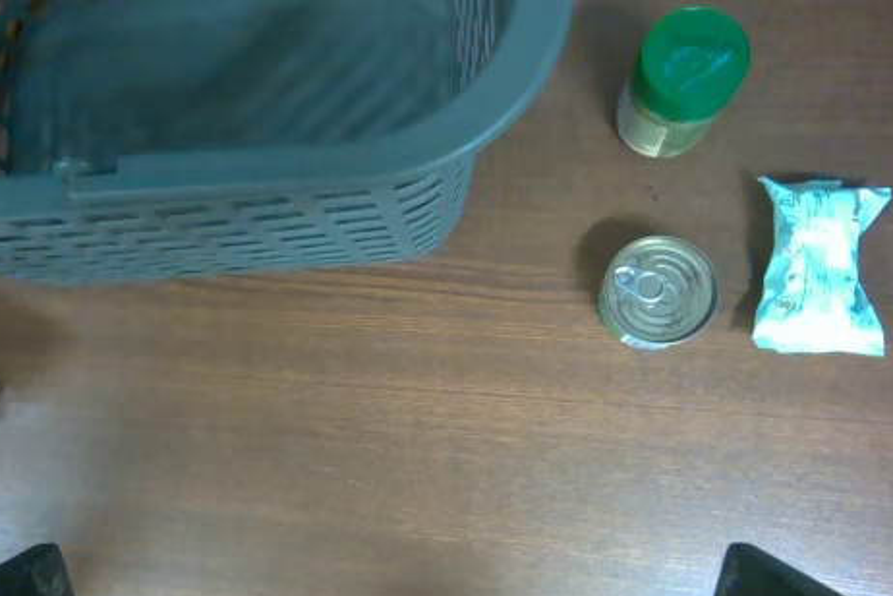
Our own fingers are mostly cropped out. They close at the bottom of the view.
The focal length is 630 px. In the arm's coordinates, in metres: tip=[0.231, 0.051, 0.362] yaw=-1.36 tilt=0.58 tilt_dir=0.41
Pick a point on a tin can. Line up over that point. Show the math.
Tin can: pixel (660, 293)
Where the gripper would land: (460, 462)
Gap right in the image ≈ 0.138 m
Gap up in the image ≈ 0.118 m
Image right, in the arm's axes = (cos(yaw), sin(yaw)) = (cos(-1.36), sin(-1.36)) = (0.209, -0.978)
Image up, in the arm's axes = (-sin(yaw), cos(yaw)) = (0.978, 0.209)
Move = gap right × image right + gap up × image up = 0.138 × (0.209, -0.978) + 0.118 × (0.978, 0.209) = (0.144, -0.110) m
New position = tip + move = (0.231, 0.051) + (0.144, -0.110) = (0.375, -0.059) m
Length of the move = √(0.144² + (-0.110)²) = 0.181 m
Lined up to begin with (within 0.02 m)? 0.181 ≥ 0.02, so no
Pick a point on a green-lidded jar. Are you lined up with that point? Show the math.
Green-lidded jar: pixel (685, 78)
Where the gripper would land: (460, 462)
Gap right in the image ≈ 0.144 m
Gap up in the image ≈ 0.243 m
Image right, in the arm's axes = (cos(yaw), sin(yaw)) = (cos(-1.36), sin(-1.36)) = (0.209, -0.978)
Image up, in the arm's axes = (-sin(yaw), cos(yaw)) = (0.978, 0.209)
Move = gap right × image right + gap up × image up = 0.144 × (0.209, -0.978) + 0.243 × (0.978, 0.209) = (0.268, -0.090) m
New position = tip + move = (0.231, 0.051) + (0.268, -0.090) = (0.499, -0.039) m
Length of the move = √(0.268² + (-0.090)²) = 0.283 m
Lined up (within 0.02 m)? 0.283 ≥ 0.02, so no
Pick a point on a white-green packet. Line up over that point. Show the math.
White-green packet: pixel (822, 268)
Where the gripper would land: (460, 462)
Gap right in the image ≈ 0.243 m
Gap up in the image ≈ 0.133 m
Image right, in the arm's axes = (cos(yaw), sin(yaw)) = (cos(-1.36), sin(-1.36)) = (0.209, -0.978)
Image up, in the arm's axes = (-sin(yaw), cos(yaw)) = (0.978, 0.209)
Move = gap right × image right + gap up × image up = 0.243 × (0.209, -0.978) + 0.133 × (0.978, 0.209) = (0.181, -0.210) m
New position = tip + move = (0.231, 0.051) + (0.181, -0.210) = (0.412, -0.159) m
Length of the move = √(0.181² + (-0.210)²) = 0.277 m
Lined up to begin with (within 0.02 m)? 0.277 ≥ 0.02, so no
